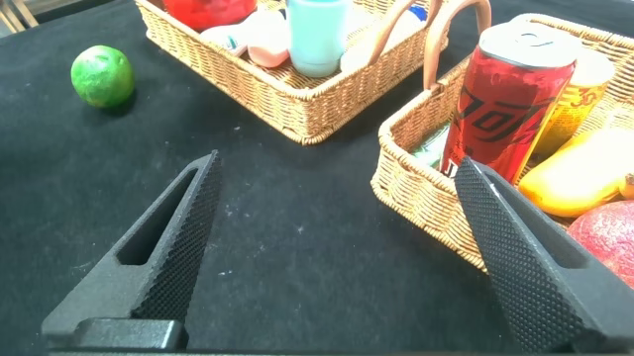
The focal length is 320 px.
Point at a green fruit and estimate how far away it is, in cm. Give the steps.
Location: (102, 77)
Endpoints: (102, 45), (102, 107)
Apparent size = 107 - 45 = 62 px
Physical size ≈ 7.5 cm
Distance = focal length × physical size / apparent size = 320 × 7.5 / 62 = 38.7 cm
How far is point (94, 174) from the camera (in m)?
0.340
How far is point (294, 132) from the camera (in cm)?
35.4
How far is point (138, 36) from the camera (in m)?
0.534
